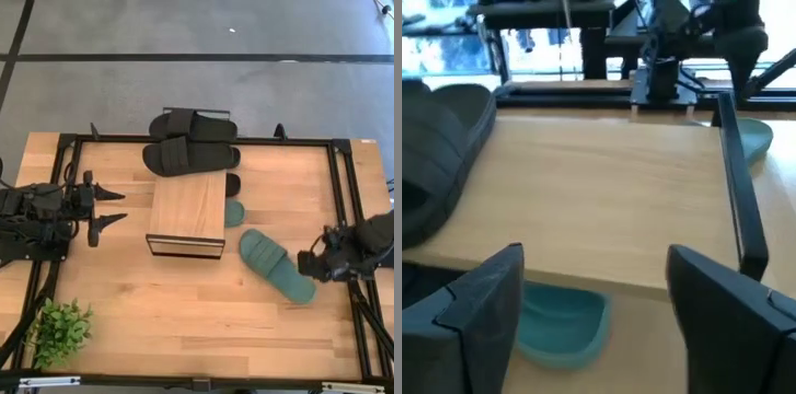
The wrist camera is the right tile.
Follow the gripper's pointing line: does it get within 0.017 m of the plank at (594, 192)?

Nope

Teleop check — nudging the hand 0.08 m forward, would it still be short of the plank at (594, 192)?

Yep

